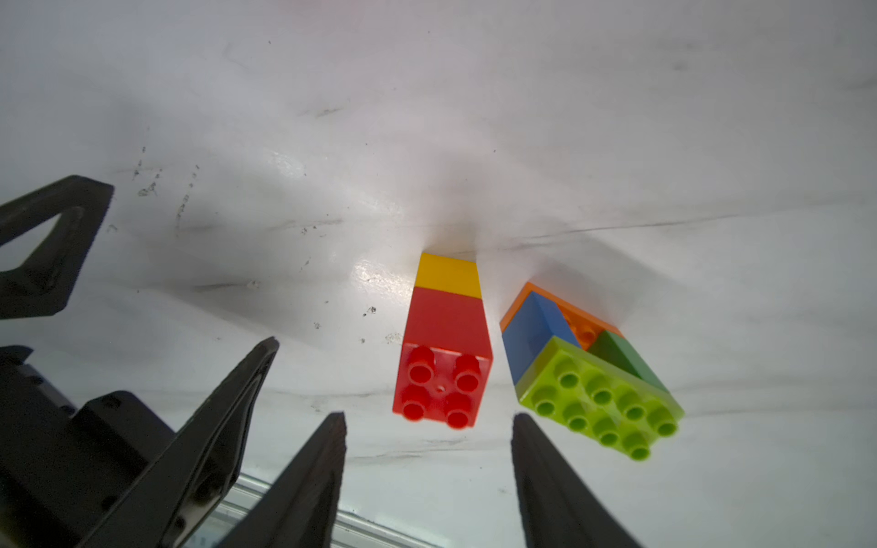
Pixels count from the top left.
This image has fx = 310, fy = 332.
**Question:** What's your best estimate of how long the green lego brick at <577, 391> is?
**Answer:** around 63mm

**Question:** Ignore everything else; how wide is the green lego brick at <577, 391>?
**Answer:** around 31mm

**Question:** Give an estimate of the distance between the yellow brick at <446, 275> and the green lego brick at <577, 391>.
**Answer:** around 73mm

**Question:** Check which of the yellow brick at <446, 275> and the green lego brick at <577, 391> is farther from the camera.
**Answer:** the yellow brick

